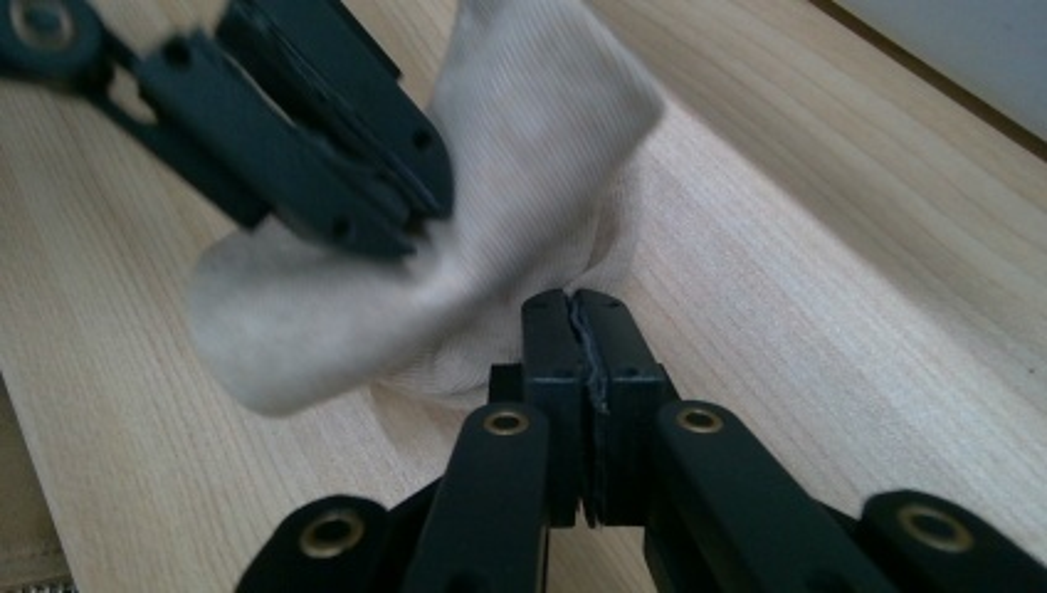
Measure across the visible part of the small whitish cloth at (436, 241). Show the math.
True size ≈ 8.0 cm
Edge pixels: (261, 412), (628, 55)
Apparent size = √((628 − 261)² + (412 − 55)²) = 512 px
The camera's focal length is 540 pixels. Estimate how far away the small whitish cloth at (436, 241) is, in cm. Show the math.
Depth = focal length × true size / apparent size = 540 × 8.0 / 512 = 8.4 cm
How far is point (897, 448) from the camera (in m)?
0.103
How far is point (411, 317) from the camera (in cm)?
8.5
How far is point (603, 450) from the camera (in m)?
0.064
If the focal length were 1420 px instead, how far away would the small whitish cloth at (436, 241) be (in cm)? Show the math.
Depth = focal length × true size / apparent size = 1420 × 8.0 / 512 = 22.2 cm
